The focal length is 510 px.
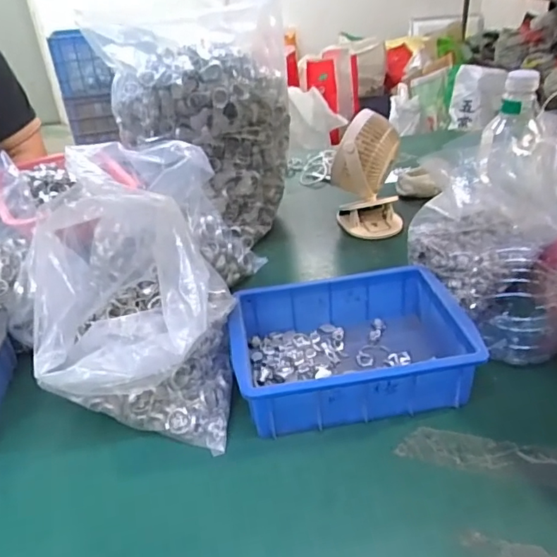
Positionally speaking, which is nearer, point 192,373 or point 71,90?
point 192,373

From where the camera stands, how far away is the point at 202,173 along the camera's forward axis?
0.620 meters

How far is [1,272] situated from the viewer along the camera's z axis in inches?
24.37

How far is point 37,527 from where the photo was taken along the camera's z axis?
444 mm

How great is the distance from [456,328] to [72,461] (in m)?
0.408

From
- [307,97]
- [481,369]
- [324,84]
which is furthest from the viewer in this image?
[324,84]

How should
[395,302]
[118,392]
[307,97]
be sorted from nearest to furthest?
[118,392]
[395,302]
[307,97]

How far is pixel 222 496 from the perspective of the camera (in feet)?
1.510

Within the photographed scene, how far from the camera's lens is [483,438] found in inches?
19.43

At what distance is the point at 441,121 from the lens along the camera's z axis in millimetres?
2227

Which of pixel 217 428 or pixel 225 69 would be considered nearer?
pixel 217 428

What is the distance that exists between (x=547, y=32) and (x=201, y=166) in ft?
7.588

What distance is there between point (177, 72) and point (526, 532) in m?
0.704

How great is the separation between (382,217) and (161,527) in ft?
1.945

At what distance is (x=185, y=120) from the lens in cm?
78.3

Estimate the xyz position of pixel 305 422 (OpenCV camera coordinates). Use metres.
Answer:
(0.027, 0.142, 0.506)

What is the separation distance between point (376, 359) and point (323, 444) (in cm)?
12.7

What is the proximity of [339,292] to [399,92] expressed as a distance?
2.000 m

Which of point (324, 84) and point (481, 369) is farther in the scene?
point (324, 84)

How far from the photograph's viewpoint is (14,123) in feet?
3.636

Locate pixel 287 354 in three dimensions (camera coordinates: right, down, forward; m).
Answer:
(0.010, 0.089, 0.602)

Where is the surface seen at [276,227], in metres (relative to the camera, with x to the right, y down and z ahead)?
(-0.004, -0.087, 0.871)

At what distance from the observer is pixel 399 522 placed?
426 millimetres
